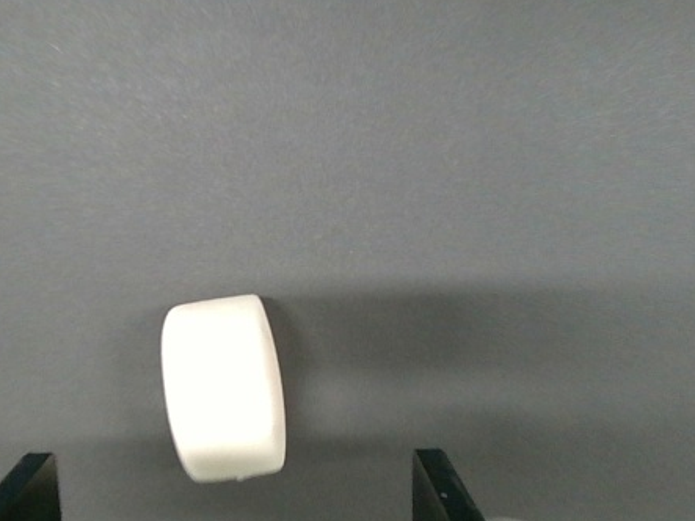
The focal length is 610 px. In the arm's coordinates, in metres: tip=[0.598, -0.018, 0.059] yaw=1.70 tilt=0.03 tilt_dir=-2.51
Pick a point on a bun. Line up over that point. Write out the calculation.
Bun: pixel (223, 386)
Where the gripper would land: (245, 448)
Offset right in the image ~ -0.007 m
Offset up in the image ~ 0.020 m
Image right, in the arm's axes = (cos(yaw), sin(yaw)) = (cos(1.70), sin(1.70)) = (-0.129, 0.992)
Image up, in the arm's axes = (-sin(yaw), cos(yaw)) = (-0.992, -0.129)
Move = offset right * image right + offset up * image up = -0.007 * (-0.129, 0.992) + 0.020 * (-0.992, -0.129) = (-0.019, -0.010) m
Target = tip + move = (0.598, -0.018) + (-0.019, -0.010) = (0.579, -0.028) m
Length of the move = sqrt((-0.019)**2 + (-0.010)**2) = 0.021 m
Lined up before moving (within 0.02 m)? 0.021 >= 0.02, so no
